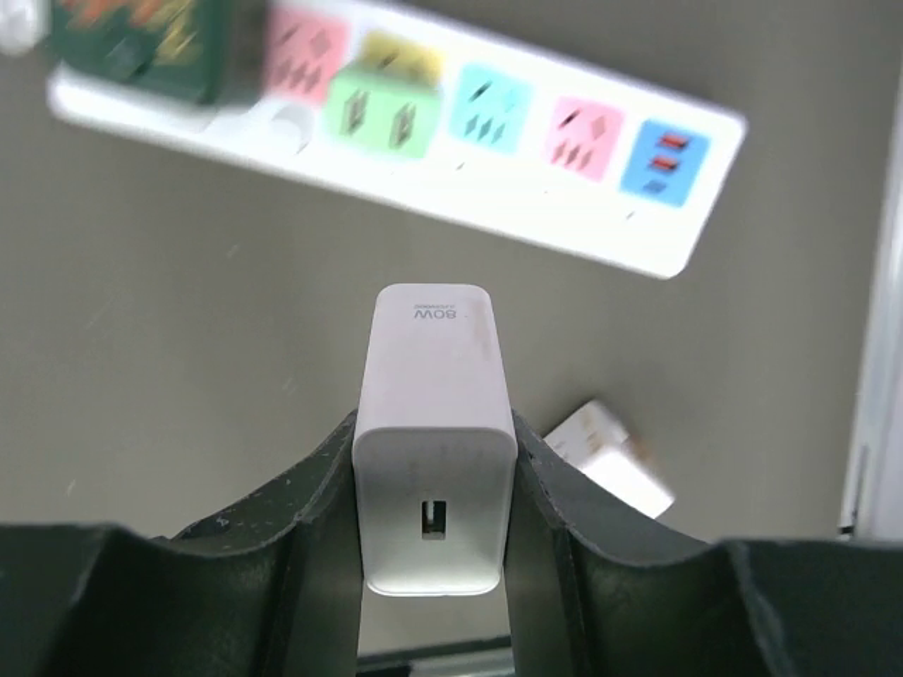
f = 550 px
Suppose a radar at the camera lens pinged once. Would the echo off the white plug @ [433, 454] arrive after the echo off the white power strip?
no
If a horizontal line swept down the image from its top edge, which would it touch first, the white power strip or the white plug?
the white power strip
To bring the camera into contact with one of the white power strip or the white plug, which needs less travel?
the white plug
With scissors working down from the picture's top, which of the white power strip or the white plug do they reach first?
the white power strip
